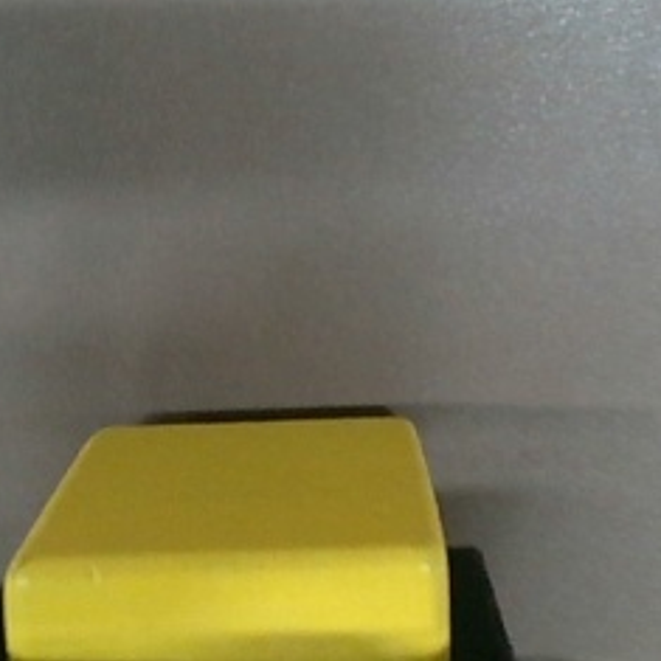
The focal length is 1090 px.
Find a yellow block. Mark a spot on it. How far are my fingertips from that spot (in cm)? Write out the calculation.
Where the fingertips would meet: pixel (250, 600), depth ≈ 16.4 cm
Yellow block: pixel (223, 594), depth ≈ 12.2 cm
Ahead = object depth − fingertip depth = 12.2 − 16.4 = -4.2 cm
Right of the fingertips ≈ 0.0 cm
Down from the fingertips ≈ -1.6 cm
Total distance = √(ahead² + right² + down²) = √((-4.2)² + 0.0² + (-1.6)²) = 4.5 cm
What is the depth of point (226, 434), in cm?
16.3
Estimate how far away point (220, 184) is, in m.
0.17
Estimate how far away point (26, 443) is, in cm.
17.2
